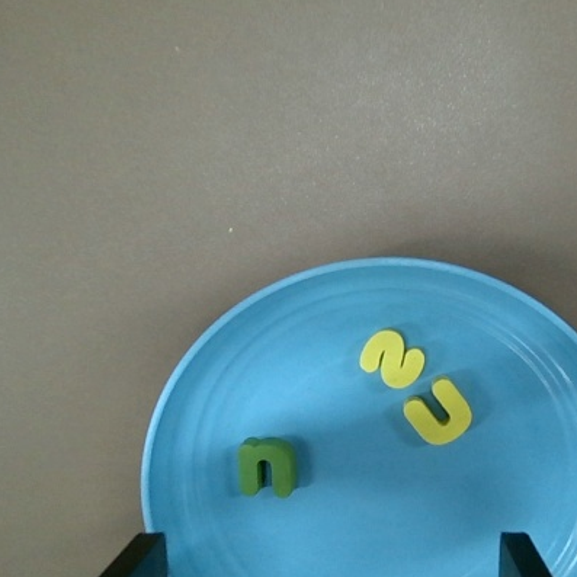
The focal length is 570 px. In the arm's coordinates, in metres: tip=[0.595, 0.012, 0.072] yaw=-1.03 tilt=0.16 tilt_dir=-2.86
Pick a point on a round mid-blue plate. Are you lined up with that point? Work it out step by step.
Round mid-blue plate: pixel (361, 573)
Going straight down, the gripper lands at: (352, 439)
Offset right in the image ≈ 0.002 m
Offset up in the image ≈ -0.062 m
Image right, in the arm's axes = (cos(yaw), sin(yaw)) = (cos(-1.03), sin(-1.03)) = (0.515, -0.857)
Image up, in the arm's axes = (-sin(yaw), cos(yaw)) = (0.857, 0.515)
Move = offset right * image right + offset up * image up = 0.002 * (0.515, -0.857) + (-0.062) * (0.857, 0.515) = (-0.052, -0.034) m
New position = tip + move = (0.595, 0.012) + (-0.052, -0.034) = (0.543, -0.022) m
Length of the move = sqrt((-0.052)^2 + (-0.034)^2) = 0.062 m
Lined up (within 0.02 m)? 0.062 >= 0.02, so no
